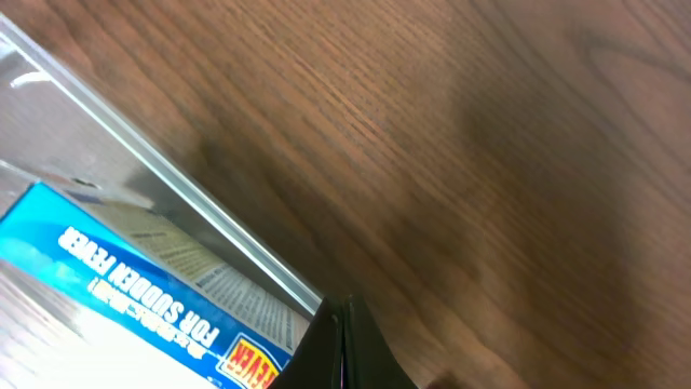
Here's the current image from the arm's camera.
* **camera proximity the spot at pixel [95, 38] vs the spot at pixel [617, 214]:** The spot at pixel [95, 38].
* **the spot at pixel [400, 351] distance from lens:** 8.9 inches.
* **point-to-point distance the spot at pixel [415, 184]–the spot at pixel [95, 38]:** 8.8 inches.
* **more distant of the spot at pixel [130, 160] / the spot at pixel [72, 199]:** The spot at pixel [130, 160].
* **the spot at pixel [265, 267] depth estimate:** 8.6 inches.
